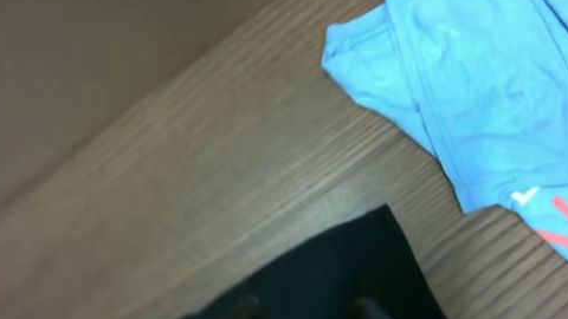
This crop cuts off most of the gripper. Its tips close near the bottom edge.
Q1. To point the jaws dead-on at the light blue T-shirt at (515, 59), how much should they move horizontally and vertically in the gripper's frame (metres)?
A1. right by 0.158 m and up by 0.032 m

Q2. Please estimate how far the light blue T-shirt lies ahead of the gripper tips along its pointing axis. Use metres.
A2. 0.230 m

